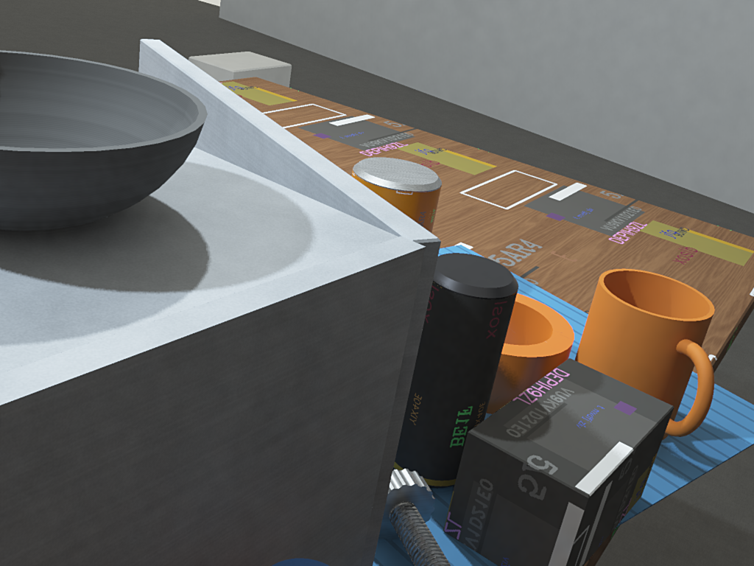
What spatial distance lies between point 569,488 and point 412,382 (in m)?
0.111

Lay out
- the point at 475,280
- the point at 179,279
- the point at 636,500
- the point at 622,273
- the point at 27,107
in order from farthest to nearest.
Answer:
the point at 622,273
the point at 636,500
the point at 475,280
the point at 27,107
the point at 179,279

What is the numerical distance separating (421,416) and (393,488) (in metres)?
0.056

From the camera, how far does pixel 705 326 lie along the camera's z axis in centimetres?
56.7

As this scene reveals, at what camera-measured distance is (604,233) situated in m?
0.992

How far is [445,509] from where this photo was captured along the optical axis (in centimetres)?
49.6

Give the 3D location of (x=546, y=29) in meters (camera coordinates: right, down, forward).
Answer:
(0.801, -1.197, 4.053)

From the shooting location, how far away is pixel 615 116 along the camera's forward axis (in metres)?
3.897

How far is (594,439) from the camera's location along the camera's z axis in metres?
0.462

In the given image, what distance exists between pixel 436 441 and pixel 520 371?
0.377 ft

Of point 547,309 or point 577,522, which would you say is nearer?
point 577,522

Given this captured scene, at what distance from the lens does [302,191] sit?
1.324 feet

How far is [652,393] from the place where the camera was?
57.6 centimetres

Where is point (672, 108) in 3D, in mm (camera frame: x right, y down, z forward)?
(1276, -751, 3707)

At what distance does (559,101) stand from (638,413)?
12.381ft

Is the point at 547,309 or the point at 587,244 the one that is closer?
the point at 547,309

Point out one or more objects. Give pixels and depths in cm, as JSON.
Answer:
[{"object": "can", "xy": [455, 364], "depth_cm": 47.2}, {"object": "bolt", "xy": [411, 518], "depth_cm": 44.5}]

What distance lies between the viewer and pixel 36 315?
234 millimetres
